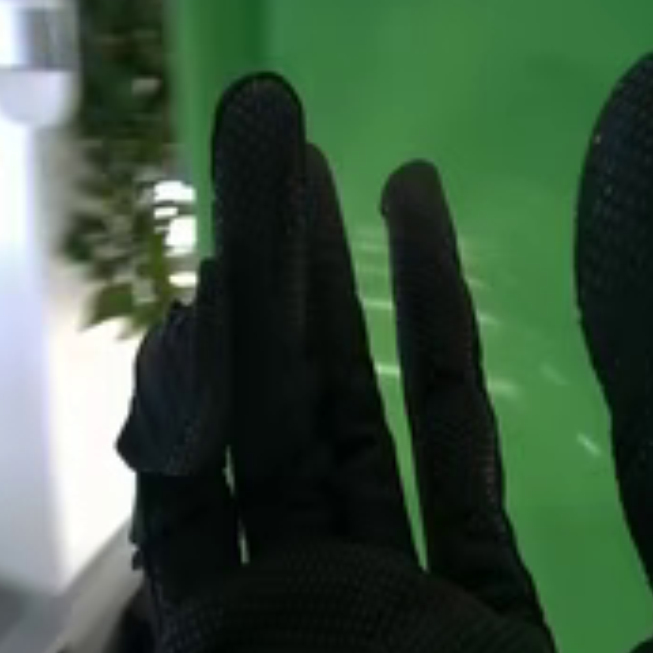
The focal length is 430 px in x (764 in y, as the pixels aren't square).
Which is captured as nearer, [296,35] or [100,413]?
[296,35]

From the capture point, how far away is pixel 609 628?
44.92 inches

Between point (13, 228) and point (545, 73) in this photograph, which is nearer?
point (545, 73)

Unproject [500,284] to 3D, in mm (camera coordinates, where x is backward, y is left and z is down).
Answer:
(-1135, -472, -63)

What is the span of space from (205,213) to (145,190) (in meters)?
1.609

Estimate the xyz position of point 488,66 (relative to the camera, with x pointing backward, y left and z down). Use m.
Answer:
(-1.076, -0.415, -0.373)

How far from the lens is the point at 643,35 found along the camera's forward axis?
37.02 inches

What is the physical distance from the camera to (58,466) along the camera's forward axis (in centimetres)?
265.1

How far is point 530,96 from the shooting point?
1.047 metres

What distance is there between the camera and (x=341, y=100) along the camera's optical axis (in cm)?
119.1

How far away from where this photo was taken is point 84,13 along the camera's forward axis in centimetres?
235.1

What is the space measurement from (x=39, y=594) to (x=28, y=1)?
1990mm

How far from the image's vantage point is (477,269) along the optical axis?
115.3cm

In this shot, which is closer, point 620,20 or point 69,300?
point 620,20

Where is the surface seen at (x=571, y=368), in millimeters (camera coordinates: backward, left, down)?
(-1097, -654, 62)

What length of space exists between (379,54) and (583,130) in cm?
52.1

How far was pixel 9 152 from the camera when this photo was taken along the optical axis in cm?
240.9

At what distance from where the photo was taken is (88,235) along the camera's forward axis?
8.448 ft

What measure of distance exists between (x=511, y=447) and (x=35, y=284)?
256.3cm

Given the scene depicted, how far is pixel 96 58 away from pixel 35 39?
0.885 feet

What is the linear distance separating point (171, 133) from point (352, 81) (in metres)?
1.844
